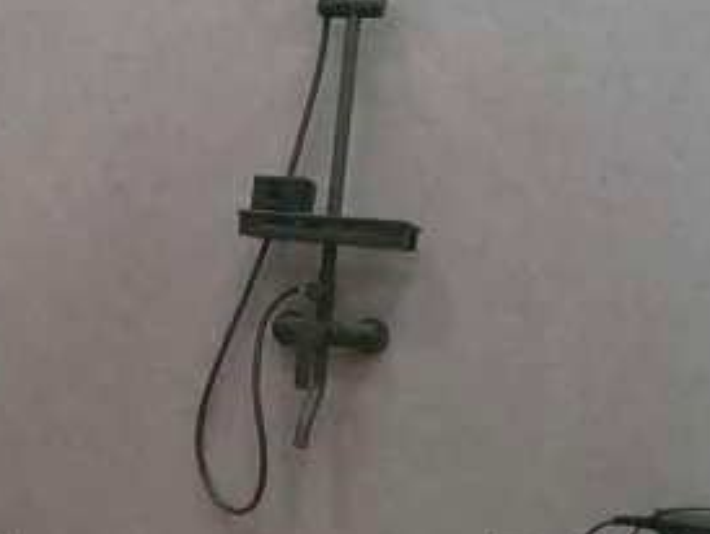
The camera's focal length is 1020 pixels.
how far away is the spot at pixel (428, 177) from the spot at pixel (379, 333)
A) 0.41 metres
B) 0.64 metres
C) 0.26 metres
C
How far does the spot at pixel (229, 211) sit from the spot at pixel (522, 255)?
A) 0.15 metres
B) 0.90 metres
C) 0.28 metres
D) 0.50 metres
D
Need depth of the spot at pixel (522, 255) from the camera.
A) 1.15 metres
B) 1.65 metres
B
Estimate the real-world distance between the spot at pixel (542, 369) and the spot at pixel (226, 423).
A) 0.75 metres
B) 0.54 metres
B
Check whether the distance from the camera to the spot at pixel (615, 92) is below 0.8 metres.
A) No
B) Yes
A
